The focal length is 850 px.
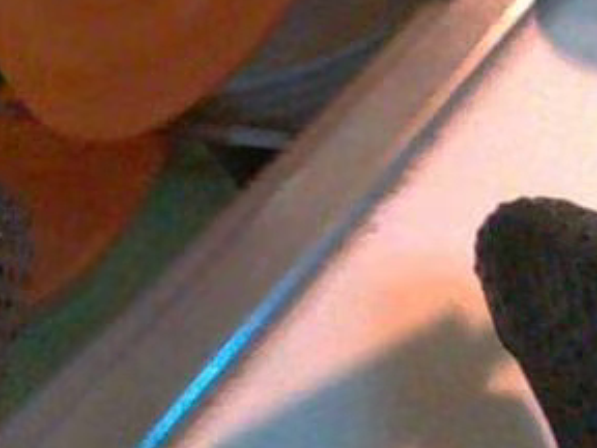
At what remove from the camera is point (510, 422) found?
12.7 cm

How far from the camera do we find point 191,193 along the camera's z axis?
426 millimetres

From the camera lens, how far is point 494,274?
4.23 inches

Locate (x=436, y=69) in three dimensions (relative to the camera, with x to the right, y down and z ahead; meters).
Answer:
(0.029, -0.033, 0.183)

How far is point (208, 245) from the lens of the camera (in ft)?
0.547

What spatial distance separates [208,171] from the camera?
0.434m

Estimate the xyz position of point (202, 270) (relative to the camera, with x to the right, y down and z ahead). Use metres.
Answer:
(-0.019, 0.009, 0.163)

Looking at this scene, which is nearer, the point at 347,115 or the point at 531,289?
the point at 531,289

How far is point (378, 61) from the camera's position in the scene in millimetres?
190

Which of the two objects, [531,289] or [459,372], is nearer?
[531,289]

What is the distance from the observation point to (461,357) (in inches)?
5.37

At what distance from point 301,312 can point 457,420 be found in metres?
0.034

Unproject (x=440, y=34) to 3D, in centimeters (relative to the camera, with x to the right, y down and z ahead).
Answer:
(3.1, -4.3, 19.0)

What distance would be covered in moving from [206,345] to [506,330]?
63 mm

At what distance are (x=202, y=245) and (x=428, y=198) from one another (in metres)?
0.045

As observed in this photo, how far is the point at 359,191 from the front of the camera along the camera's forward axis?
165 mm

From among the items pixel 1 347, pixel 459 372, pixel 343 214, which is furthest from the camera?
pixel 343 214

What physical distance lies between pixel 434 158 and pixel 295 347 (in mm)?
48

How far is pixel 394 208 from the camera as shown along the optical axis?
161mm

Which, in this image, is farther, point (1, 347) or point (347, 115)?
point (347, 115)

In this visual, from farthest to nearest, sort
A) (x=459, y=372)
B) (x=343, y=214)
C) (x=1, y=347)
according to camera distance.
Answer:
(x=343, y=214)
(x=459, y=372)
(x=1, y=347)

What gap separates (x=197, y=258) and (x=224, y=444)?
1.60 inches
